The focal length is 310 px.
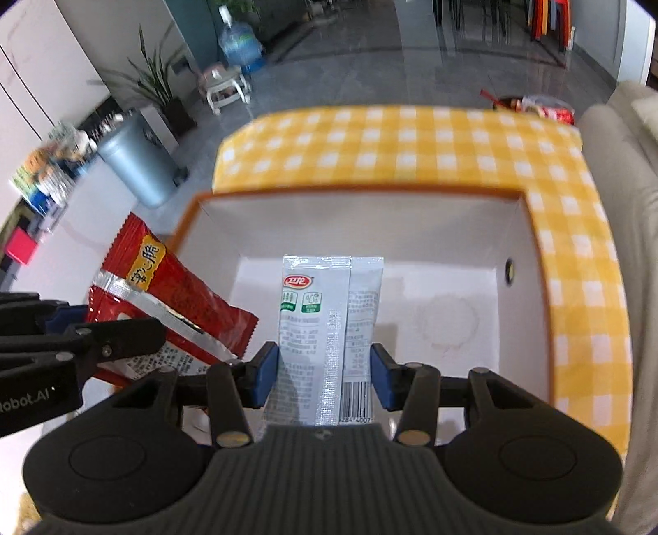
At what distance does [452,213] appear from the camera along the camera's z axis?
22.8cm

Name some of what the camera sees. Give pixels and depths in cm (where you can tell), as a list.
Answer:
- box (527, 296): 17.9 cm
- pale grey snack packet (325, 309)

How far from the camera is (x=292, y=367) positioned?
0.432 feet

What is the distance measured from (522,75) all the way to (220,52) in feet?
6.94

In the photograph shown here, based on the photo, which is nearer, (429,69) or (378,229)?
(378,229)

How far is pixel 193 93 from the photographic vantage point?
174.9 cm

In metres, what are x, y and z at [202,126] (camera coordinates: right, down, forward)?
(-0.700, -0.864, 1.511)

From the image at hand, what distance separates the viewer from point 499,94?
1105 mm

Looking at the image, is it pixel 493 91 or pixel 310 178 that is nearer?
pixel 310 178

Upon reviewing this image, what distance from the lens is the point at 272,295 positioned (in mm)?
335

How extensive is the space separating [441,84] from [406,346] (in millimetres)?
1477

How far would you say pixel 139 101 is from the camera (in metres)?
1.35

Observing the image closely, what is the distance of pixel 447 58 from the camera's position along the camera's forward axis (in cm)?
137.9

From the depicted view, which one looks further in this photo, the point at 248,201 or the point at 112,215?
the point at 112,215

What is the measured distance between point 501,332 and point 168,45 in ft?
7.54

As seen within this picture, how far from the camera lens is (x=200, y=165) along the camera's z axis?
50.42 inches

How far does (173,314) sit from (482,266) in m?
0.27

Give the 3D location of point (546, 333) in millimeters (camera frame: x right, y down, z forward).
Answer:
(127, 32, 142)
